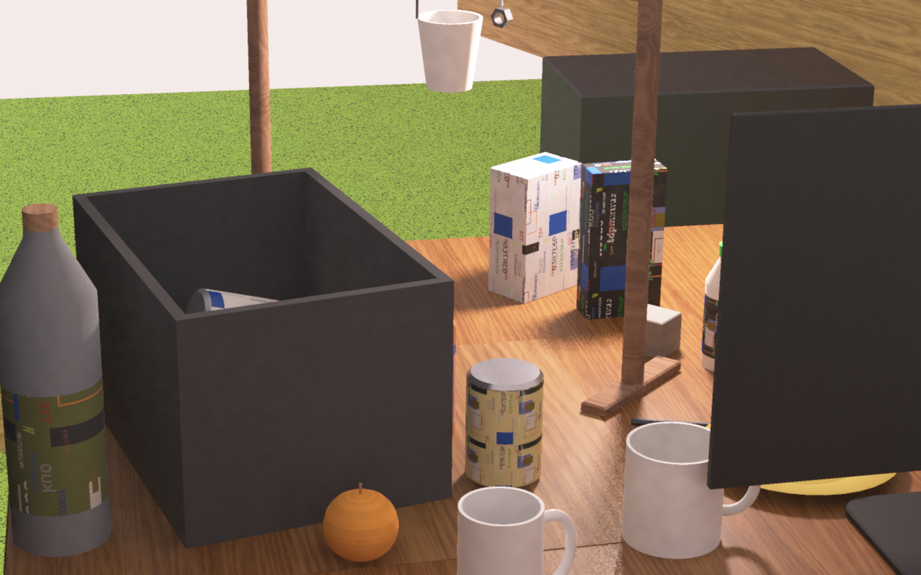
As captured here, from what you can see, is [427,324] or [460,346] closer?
[427,324]

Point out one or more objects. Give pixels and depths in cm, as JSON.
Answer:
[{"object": "can", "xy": [504, 422], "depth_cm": 178.4}, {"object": "box", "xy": [611, 238], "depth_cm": 220.7}]

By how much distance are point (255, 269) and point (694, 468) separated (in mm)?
600

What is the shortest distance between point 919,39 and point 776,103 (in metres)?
2.039

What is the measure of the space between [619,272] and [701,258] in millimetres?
252

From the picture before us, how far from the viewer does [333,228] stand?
1.970 meters

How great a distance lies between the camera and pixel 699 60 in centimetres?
365.7

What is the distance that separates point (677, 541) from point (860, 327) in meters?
0.251

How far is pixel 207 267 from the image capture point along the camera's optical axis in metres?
2.021

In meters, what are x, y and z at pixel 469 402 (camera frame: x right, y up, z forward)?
(0.009, -0.109, 1.800)

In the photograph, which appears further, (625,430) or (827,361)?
(625,430)

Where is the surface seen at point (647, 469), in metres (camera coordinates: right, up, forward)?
(0.165, -0.161, 1.672)

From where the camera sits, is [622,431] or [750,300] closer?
[750,300]

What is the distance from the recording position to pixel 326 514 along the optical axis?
1.668m

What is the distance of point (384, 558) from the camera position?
168.6 centimetres

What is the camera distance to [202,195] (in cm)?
199.1

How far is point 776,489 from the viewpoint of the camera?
1791mm

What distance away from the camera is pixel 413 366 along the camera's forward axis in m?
1.732
